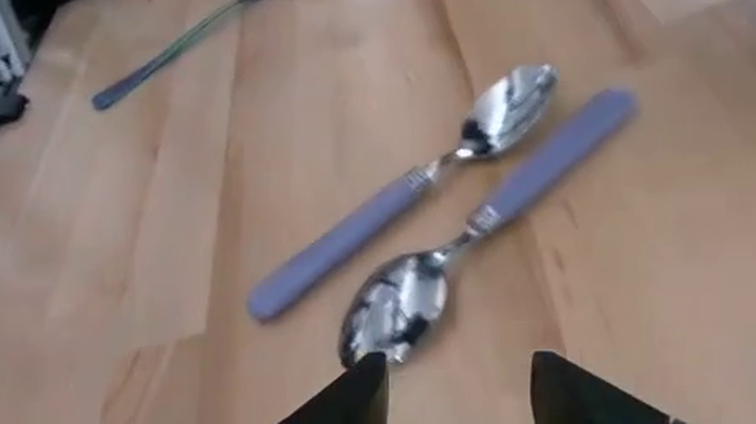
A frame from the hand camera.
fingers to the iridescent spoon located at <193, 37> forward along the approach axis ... 33.1 cm.
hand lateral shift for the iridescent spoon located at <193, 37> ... Left by 17.4 cm.
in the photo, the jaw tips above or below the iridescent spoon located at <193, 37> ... Below.
